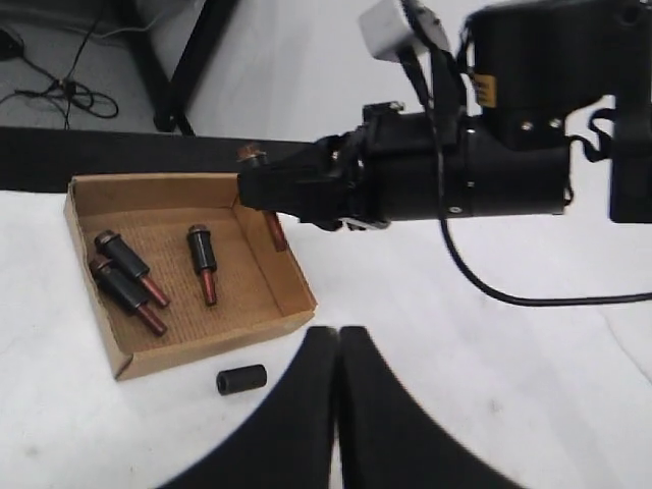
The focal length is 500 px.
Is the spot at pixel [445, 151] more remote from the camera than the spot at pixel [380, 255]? no
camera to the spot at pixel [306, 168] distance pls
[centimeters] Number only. 29.9
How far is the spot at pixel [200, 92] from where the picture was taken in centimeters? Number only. 145.2
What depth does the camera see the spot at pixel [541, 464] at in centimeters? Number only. 49.5
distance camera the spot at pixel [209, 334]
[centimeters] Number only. 39.3
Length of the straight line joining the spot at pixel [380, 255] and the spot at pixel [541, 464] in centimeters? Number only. 25.9
